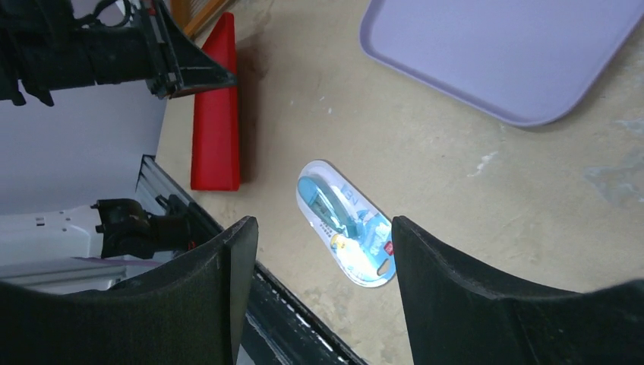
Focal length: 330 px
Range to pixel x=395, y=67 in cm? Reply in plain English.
As far as I can tell, pixel x=395, y=67 is 33.1 centimetres from the camera.

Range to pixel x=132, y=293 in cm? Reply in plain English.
As far as I can tell, pixel x=132, y=293 is 6.3 centimetres from the camera.

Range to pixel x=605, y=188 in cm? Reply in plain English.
As far as I can tell, pixel x=605, y=188 is 22.0 centimetres from the camera.

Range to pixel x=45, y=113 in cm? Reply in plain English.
As far as I can tell, pixel x=45, y=113 is 61.9 centimetres from the camera.

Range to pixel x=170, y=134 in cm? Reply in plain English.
As far as I can tell, pixel x=170, y=134 is 69.5 centimetres from the camera.

